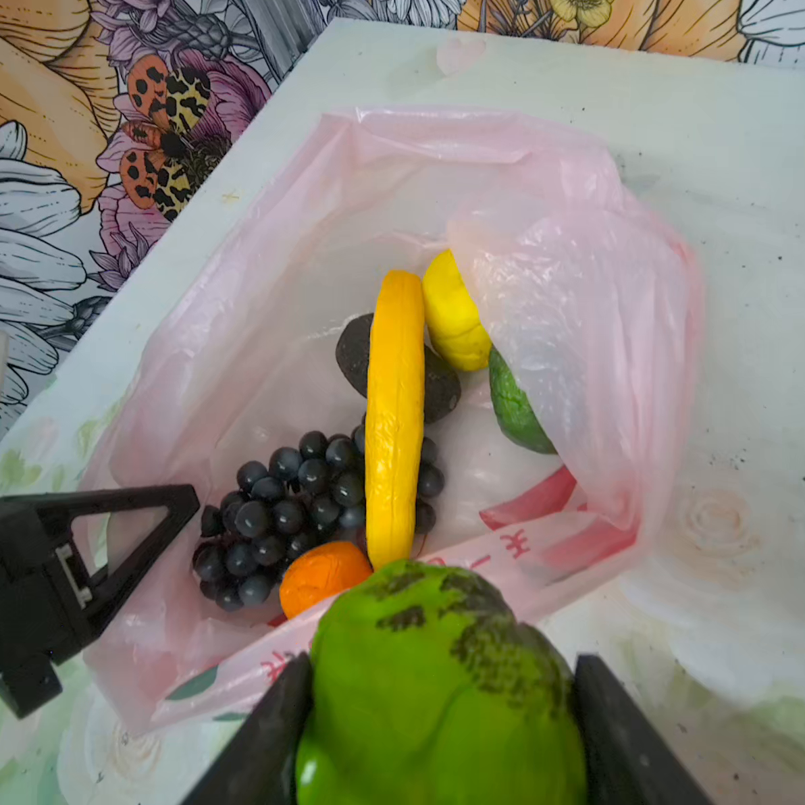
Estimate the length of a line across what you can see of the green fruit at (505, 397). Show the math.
Actual size ≈ 5.2 cm
Endpoints: (488, 366), (535, 451)
Size in the image = √((535 − 488)² + (451 − 366)²) = 97 px
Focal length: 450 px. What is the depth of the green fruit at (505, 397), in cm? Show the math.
Distance from the camera = focal length × actual size ÷ size in the image = 450 × 5.2 ÷ 97 = 24.1 cm
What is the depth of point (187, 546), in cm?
26.5
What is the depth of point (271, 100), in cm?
49.5
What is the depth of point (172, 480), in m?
0.253
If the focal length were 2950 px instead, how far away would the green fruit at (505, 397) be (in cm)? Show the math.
Distance from the camera = focal length × actual size ÷ size in the image = 2950 × 5.2 ÷ 97 = 158.1 cm
